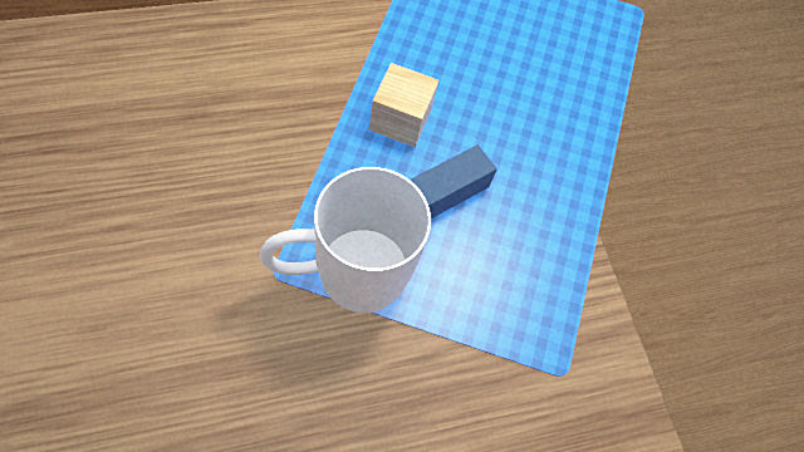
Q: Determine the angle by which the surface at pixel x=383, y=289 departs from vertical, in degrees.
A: approximately 2°
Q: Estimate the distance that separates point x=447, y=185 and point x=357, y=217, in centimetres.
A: approximately 8.3 cm
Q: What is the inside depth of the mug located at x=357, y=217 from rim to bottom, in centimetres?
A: approximately 9.4 cm
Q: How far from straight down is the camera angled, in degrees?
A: approximately 27°
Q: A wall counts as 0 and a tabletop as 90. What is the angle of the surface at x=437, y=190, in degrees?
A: approximately 89°
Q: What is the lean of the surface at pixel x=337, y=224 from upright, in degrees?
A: approximately 5°
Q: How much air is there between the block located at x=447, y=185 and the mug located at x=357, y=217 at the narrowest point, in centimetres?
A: approximately 3.0 cm
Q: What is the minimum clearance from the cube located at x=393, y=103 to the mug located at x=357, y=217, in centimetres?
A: approximately 9.5 cm
